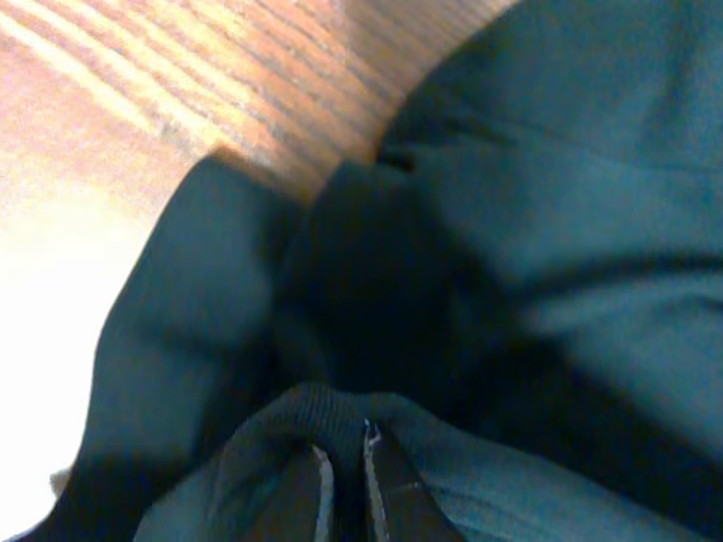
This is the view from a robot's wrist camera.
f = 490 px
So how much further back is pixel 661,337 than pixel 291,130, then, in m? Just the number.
0.040

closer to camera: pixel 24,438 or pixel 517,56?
pixel 24,438

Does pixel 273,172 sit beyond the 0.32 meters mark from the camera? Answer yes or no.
no

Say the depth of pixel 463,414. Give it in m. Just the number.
0.225

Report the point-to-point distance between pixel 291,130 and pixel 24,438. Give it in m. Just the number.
0.164

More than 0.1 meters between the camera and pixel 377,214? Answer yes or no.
yes

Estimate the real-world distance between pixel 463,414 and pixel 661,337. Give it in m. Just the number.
0.111

